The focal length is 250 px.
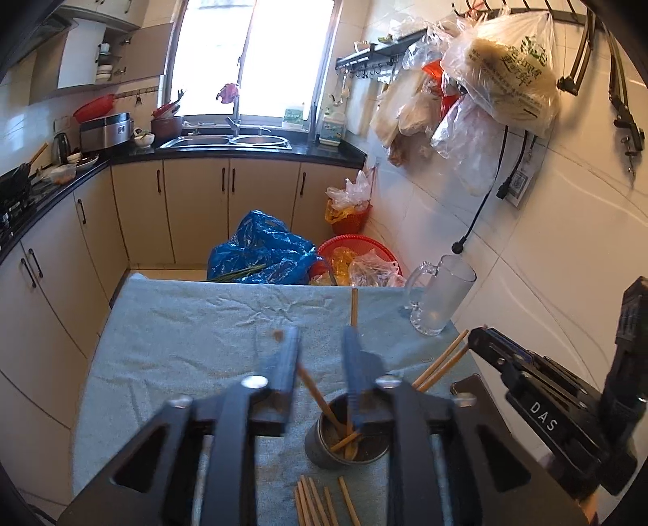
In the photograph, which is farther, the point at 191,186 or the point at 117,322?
the point at 191,186

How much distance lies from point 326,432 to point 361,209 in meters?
1.064

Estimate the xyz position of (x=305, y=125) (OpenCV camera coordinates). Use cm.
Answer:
(-12.0, -102.7, 155.3)

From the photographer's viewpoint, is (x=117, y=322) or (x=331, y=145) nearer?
(x=117, y=322)

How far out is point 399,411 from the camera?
0.207 ft

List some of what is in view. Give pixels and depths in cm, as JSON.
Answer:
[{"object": "grey metal cup", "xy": [320, 448], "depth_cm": 20.5}, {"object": "blue bag", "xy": [263, 251], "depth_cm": 77.4}, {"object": "cloth-covered table", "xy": [182, 324], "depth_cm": 36.9}]

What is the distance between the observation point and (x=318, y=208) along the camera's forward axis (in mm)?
1382

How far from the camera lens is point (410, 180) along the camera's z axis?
2.840 ft

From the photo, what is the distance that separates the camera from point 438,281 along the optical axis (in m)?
0.416

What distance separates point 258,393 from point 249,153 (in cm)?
125.5

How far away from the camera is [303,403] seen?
1.031ft

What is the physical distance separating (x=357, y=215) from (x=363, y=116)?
1.972 feet

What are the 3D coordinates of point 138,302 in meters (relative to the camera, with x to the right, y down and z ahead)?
(-0.345, 0.061, 0.372)

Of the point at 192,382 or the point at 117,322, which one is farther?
the point at 117,322

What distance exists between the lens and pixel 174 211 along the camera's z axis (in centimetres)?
118.6

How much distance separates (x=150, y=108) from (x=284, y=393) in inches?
77.29

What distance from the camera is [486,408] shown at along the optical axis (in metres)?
0.325

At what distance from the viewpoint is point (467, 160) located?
50.0 centimetres
